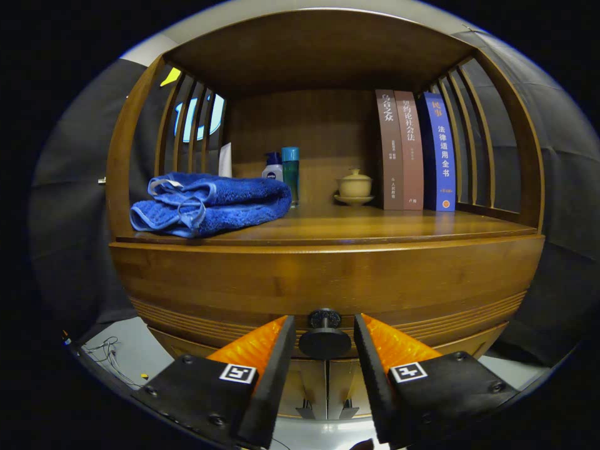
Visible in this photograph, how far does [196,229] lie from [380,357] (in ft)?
0.550

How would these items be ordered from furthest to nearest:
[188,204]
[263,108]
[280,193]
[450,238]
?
[263,108] → [280,193] → [188,204] → [450,238]

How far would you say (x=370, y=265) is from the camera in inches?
5.35

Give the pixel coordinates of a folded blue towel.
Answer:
[209, 203]

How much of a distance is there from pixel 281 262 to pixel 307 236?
0.113ft

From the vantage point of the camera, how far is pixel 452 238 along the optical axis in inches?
5.39

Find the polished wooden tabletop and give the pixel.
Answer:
(359, 228)

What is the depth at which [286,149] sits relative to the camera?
0.387 m

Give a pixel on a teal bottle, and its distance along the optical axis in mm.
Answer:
(290, 172), 403 mm

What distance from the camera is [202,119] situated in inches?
14.49

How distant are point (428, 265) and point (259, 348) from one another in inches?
5.23

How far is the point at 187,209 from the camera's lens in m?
0.178

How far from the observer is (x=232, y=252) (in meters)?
0.150

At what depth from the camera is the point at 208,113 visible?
376 millimetres

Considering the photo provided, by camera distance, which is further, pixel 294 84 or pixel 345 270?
pixel 294 84

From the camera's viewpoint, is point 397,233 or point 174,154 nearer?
point 397,233

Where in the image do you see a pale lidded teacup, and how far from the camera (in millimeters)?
(354, 186), 380 millimeters

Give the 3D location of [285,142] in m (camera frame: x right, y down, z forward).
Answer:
(-0.042, -0.235, 0.470)

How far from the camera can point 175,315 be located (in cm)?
16.6

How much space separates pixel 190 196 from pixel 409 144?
0.342 m

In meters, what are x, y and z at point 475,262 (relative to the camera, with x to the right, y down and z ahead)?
(0.146, 0.035, 0.122)
